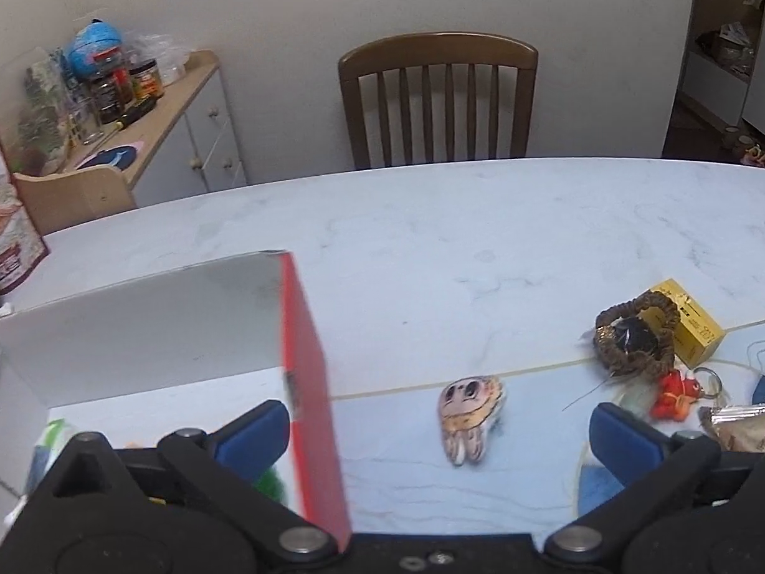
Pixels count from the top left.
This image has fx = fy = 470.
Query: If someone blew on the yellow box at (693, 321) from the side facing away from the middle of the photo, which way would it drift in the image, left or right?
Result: left
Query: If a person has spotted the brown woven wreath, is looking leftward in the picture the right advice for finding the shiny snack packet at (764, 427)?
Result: no
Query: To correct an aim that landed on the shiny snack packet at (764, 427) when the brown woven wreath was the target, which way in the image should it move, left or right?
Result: left
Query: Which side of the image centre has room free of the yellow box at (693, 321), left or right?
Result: left
